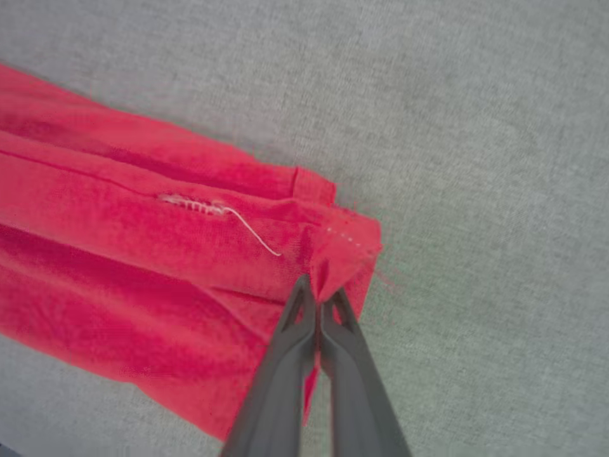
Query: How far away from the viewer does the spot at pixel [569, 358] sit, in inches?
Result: 5.5
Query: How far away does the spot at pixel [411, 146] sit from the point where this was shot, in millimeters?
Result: 145
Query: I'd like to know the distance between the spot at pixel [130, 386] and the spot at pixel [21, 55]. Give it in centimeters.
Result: 18.0
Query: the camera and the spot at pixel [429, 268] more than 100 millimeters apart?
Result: Yep
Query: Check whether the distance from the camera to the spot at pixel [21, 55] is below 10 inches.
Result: Yep
